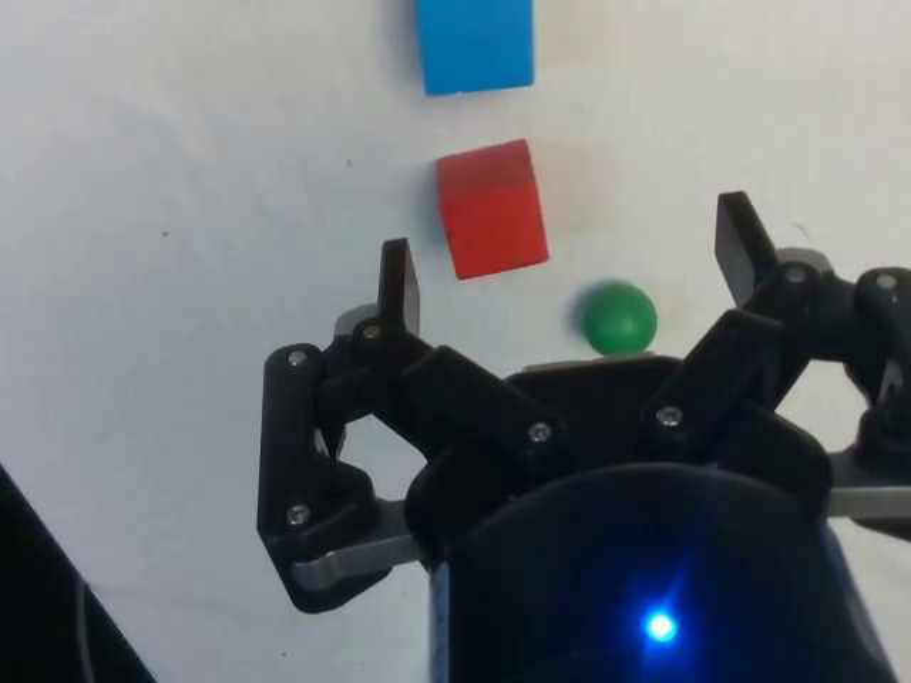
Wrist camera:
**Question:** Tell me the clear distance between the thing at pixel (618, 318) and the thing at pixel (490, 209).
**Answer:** 5.9 centimetres

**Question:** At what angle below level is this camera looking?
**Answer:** 53 degrees

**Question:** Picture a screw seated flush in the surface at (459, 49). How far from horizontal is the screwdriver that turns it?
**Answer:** 89 degrees

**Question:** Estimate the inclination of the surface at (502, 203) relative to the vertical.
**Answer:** 90 degrees

